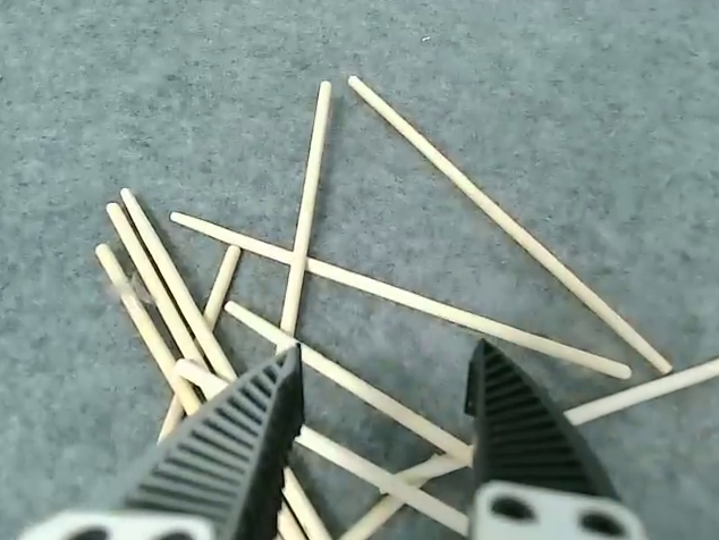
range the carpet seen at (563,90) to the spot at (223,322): 14.4 centimeters
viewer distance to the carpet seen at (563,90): 18.7 centimeters
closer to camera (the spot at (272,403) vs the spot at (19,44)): the spot at (272,403)
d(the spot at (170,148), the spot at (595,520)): 16.6 centimeters
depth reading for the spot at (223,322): 16.4 centimeters
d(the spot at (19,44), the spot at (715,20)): 26.8 centimeters
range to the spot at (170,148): 18.1 centimeters
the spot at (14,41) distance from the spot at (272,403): 18.4 centimeters
